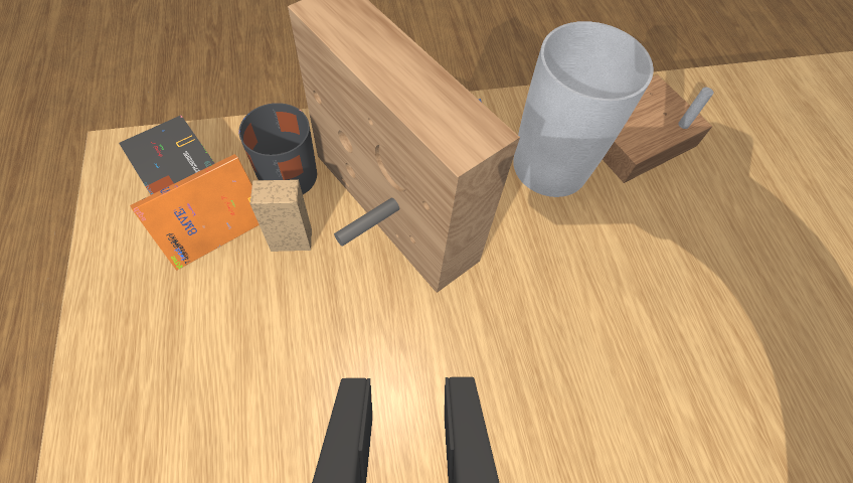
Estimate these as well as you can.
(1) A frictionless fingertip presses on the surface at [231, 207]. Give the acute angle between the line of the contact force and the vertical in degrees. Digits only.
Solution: 66
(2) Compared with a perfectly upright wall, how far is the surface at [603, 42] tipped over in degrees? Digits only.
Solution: 0
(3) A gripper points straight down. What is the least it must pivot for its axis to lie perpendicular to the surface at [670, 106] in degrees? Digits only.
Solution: 0
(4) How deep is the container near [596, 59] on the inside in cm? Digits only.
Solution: 15
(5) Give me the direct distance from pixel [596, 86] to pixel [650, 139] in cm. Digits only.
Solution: 10
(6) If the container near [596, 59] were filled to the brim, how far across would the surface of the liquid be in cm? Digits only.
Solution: 10
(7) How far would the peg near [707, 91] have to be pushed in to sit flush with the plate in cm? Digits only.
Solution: 5
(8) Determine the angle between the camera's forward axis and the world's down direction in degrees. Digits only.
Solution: 29
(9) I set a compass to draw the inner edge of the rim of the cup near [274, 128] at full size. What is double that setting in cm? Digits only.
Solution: 7
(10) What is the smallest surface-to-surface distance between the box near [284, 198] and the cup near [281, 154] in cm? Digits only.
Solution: 4
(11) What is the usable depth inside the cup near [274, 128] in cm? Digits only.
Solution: 7
